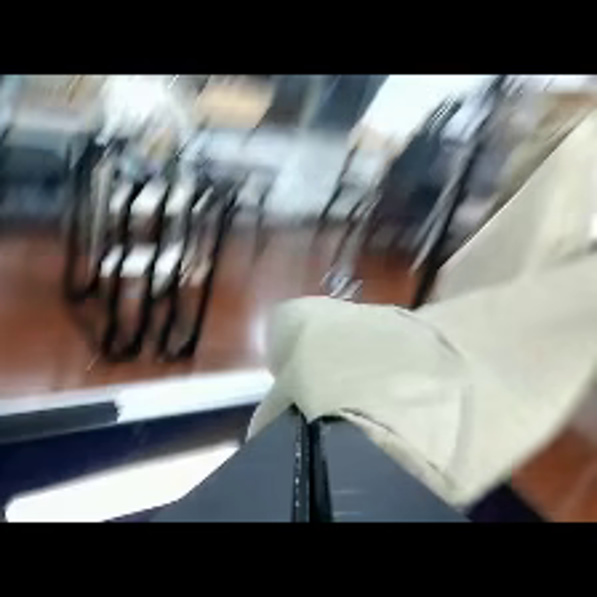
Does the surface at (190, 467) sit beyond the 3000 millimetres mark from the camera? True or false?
False.
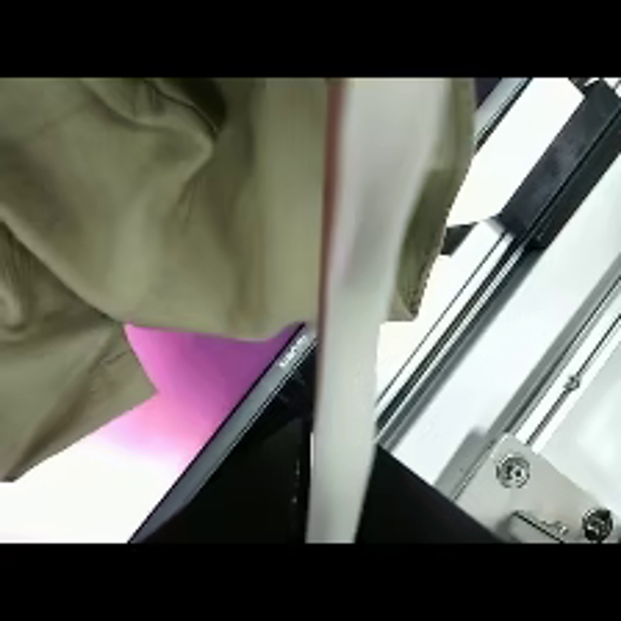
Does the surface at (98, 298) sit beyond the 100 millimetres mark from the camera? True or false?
True.
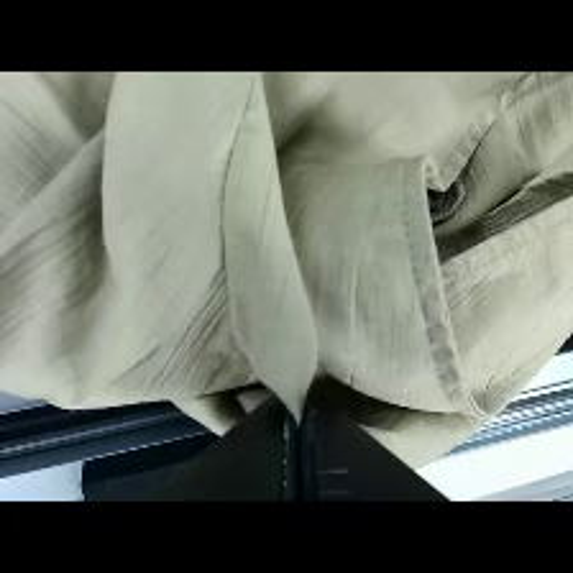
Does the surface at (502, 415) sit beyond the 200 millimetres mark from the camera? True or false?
True.
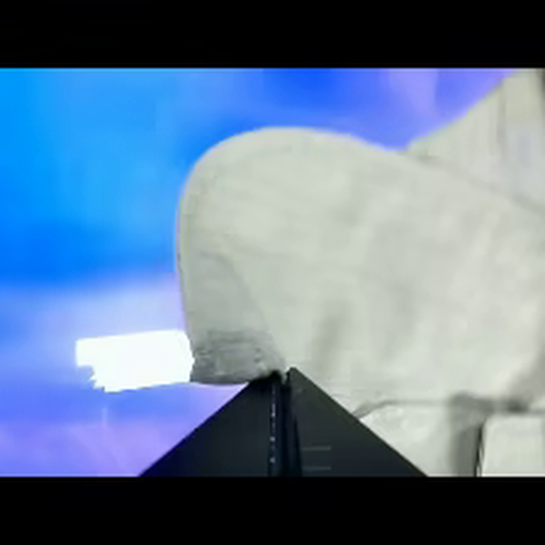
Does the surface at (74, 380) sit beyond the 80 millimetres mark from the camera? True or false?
True.
